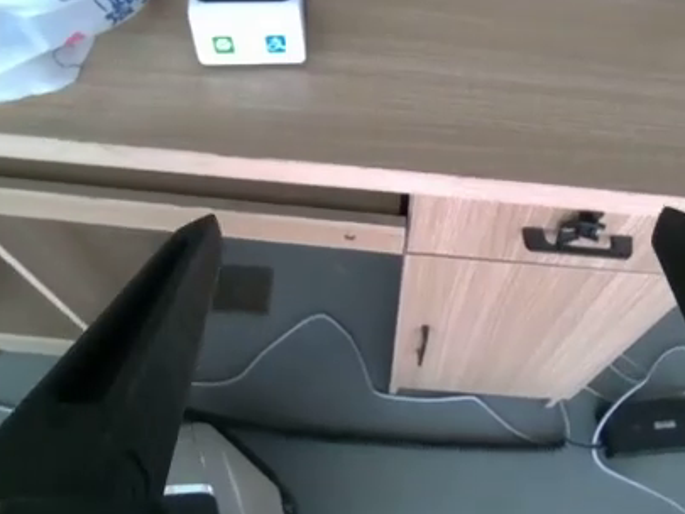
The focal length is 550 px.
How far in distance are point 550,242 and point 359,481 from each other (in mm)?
609

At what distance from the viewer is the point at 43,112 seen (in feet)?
1.59

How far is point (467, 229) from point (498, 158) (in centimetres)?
7.5

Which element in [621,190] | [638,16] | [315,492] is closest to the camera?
[621,190]

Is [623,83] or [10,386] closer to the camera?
[623,83]

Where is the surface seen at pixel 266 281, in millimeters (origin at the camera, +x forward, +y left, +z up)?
(1128, 149, -50)

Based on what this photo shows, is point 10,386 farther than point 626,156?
Yes

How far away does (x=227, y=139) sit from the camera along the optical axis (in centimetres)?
47.2

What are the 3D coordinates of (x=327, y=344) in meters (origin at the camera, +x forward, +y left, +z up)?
(1.055, 0.026, -0.166)

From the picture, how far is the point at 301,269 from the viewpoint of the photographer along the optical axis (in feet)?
3.74

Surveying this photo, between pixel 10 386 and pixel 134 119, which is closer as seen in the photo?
pixel 134 119

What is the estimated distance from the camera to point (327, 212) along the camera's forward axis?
545mm

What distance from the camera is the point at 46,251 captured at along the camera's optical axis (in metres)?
0.83

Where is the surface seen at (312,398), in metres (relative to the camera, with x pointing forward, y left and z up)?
(1.004, 0.052, -0.256)

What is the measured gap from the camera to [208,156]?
46.5cm

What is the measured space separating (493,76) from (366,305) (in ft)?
2.12

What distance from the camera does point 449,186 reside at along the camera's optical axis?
1.498ft

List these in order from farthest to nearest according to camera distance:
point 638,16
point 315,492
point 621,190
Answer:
point 315,492 → point 638,16 → point 621,190

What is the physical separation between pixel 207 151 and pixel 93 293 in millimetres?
607

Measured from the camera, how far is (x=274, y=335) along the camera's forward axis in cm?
107.0

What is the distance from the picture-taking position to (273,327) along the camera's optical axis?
1.08m

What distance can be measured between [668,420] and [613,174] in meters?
0.80

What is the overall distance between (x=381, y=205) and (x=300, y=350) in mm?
565
